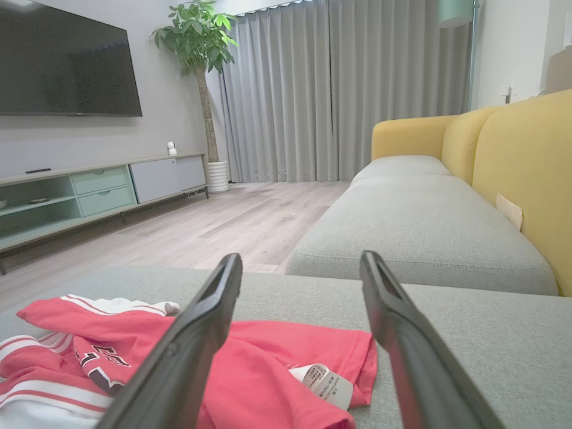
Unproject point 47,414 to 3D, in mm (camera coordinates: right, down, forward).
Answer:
(-197, 164, 226)

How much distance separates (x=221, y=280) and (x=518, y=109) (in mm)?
1235

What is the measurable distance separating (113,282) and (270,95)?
3.86 m

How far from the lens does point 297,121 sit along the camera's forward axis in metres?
3.93

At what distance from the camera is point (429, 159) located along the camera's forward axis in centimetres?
227.4

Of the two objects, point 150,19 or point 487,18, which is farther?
point 150,19

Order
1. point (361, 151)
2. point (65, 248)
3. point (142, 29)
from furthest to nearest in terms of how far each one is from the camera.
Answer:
point (361, 151), point (142, 29), point (65, 248)

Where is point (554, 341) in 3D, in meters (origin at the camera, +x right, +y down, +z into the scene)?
(0.273, 0.128, 0.269)

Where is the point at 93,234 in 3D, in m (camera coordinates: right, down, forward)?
(-1.466, 0.153, 2.255)

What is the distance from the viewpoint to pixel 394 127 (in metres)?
2.72

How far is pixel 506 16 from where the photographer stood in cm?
198.0

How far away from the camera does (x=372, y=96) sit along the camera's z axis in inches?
139.73

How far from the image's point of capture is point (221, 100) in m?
4.25

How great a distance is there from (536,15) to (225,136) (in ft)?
11.85

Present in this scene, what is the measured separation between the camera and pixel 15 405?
0.24m

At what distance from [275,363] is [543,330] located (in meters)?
0.29

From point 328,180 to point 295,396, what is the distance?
3860 mm

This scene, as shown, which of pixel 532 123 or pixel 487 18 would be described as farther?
pixel 487 18

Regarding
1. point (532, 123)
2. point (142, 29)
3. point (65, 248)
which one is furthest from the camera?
point (142, 29)

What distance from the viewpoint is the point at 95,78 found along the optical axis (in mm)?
2418

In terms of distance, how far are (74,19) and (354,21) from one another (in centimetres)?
272.6

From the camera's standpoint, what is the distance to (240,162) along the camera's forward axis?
440.7cm
